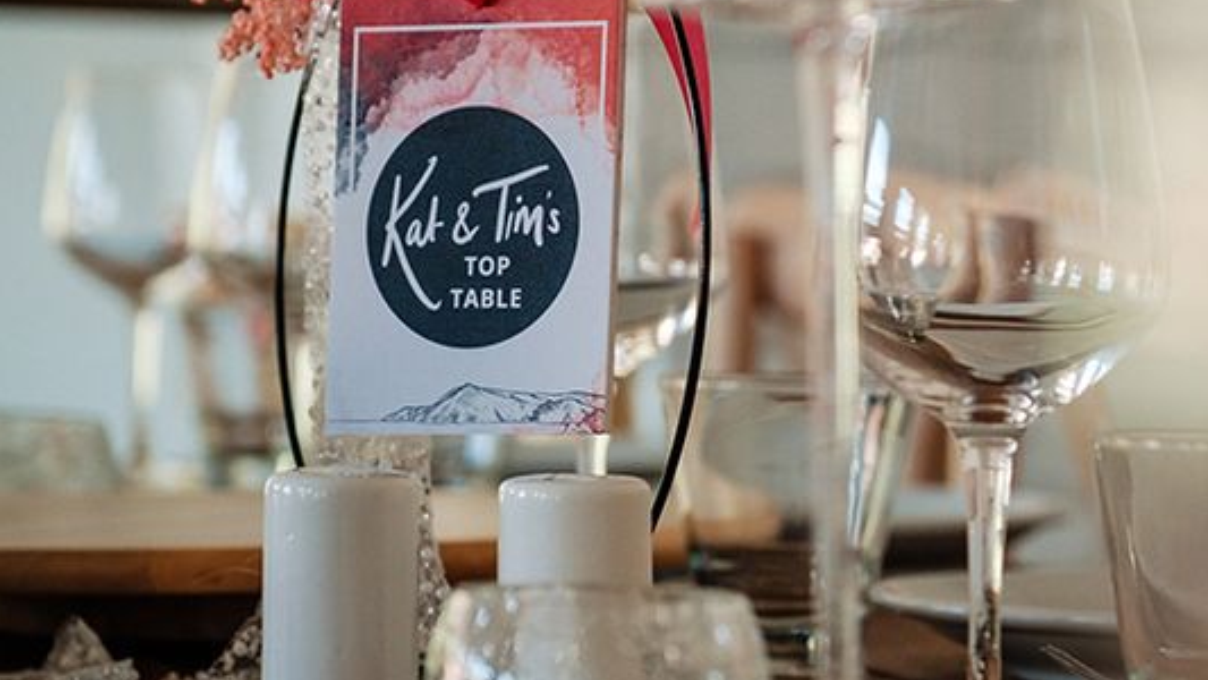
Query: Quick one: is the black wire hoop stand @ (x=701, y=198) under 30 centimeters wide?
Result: yes
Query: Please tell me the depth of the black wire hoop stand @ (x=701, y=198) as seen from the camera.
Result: About 47.2 inches.
